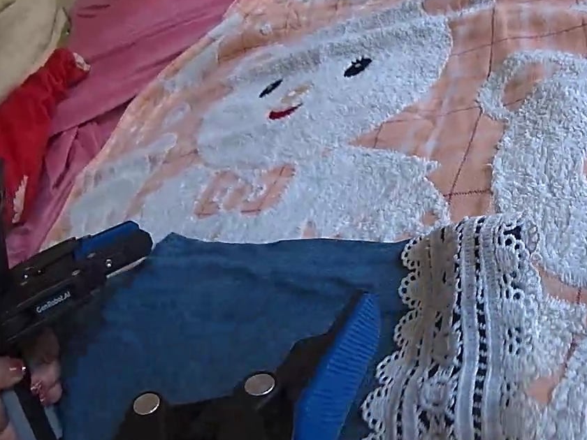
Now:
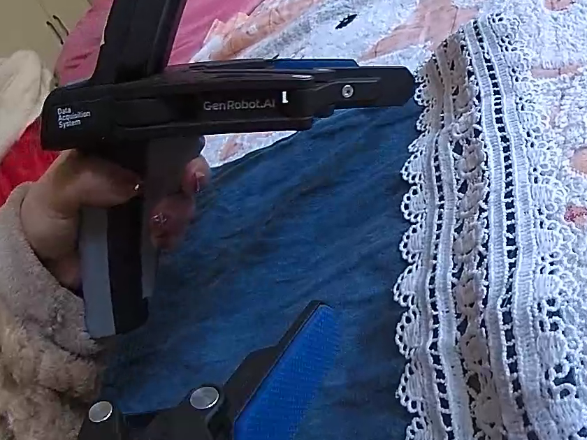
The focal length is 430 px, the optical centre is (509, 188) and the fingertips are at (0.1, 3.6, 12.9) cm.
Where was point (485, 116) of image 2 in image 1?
[461, 397]
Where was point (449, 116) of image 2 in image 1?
[426, 357]
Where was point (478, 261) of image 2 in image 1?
out of view
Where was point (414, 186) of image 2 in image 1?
[373, 434]
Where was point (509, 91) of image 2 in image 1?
[498, 365]
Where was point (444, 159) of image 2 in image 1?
[407, 425]
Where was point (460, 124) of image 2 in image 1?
[431, 389]
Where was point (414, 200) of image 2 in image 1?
out of view
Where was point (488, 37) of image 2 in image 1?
[488, 266]
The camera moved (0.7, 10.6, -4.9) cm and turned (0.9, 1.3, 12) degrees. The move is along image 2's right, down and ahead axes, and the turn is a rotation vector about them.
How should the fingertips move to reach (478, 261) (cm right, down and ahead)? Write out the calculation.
In image 1: out of view, so can't triangulate
Depth ≈ 13.6 cm
Right of the camera = (x - centre x) × depth / focal length = (478 - 509) × 13.6 / 430 = -1.0 cm
Down from the camera = (y - centre y) × depth / focal length = (261 - 188) × 13.6 / 430 = 2.3 cm
Offset = (right, down, depth) - fingertips = (-1.0, 2.3, 13.6) - (0.1, 3.6, 12.9) = (-1.1, -1.3, 0.7) cm
Between the fingers? maybe
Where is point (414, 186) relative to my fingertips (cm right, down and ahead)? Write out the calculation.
In image 1: (373, 434)
Lens distortion: too large to triangulate
Depth ≈ 18.1 cm
Right of the camera = (x - centre x) × depth / focal length = (414 - 509) × 18.1 / 430 = -4.0 cm
Down from the camera = (y - centre y) × depth / focal length = (186 - 188) × 18.1 / 430 = -0.1 cm
Offset = (right, down, depth) - fingertips = (-4.0, -0.1, 18.1) - (0.1, 3.6, 12.9) = (-4.1, -3.7, 5.2) cm
Between the fingers? no
